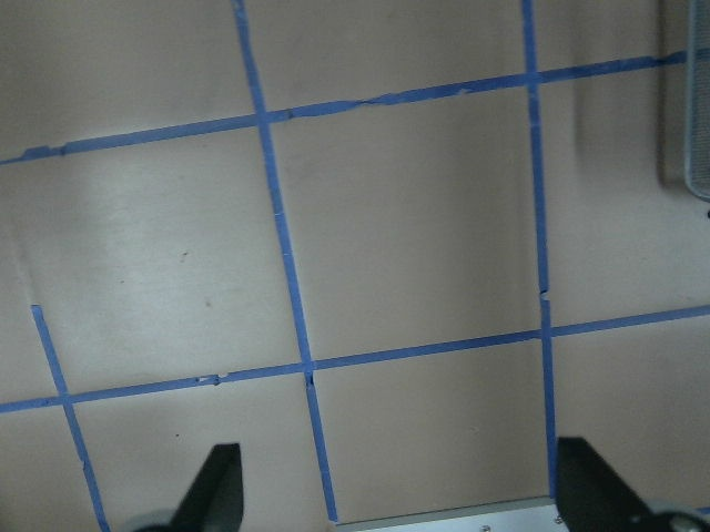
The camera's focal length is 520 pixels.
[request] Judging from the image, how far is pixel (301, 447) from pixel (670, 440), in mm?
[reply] 391 mm
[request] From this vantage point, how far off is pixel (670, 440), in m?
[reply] 0.545 m
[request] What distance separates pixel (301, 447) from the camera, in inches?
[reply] 21.2 in
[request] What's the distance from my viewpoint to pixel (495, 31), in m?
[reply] 0.437 m
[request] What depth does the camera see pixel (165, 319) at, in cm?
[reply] 49.8 cm
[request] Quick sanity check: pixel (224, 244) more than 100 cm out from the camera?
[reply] no
